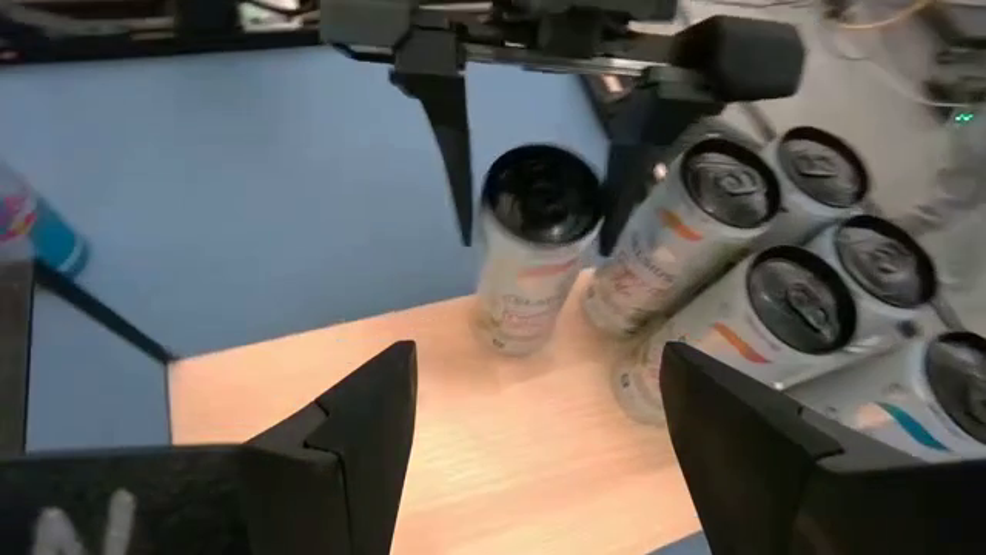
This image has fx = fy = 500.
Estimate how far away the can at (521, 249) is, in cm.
22.8
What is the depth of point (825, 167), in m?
0.260
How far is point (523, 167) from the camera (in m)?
0.223
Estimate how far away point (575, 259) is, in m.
0.225
